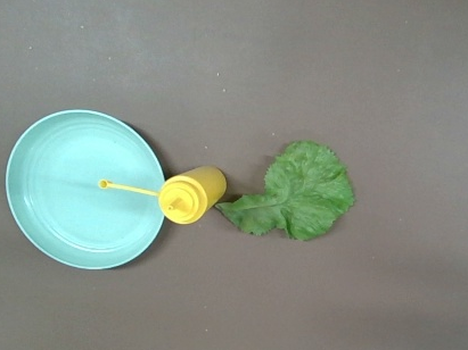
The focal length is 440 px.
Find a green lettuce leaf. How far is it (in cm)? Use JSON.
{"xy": [310, 192], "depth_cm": 55.2}
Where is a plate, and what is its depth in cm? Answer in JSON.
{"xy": [87, 226], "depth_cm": 57.0}
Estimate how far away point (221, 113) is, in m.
0.545
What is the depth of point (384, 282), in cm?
58.8
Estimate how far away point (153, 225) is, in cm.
55.7
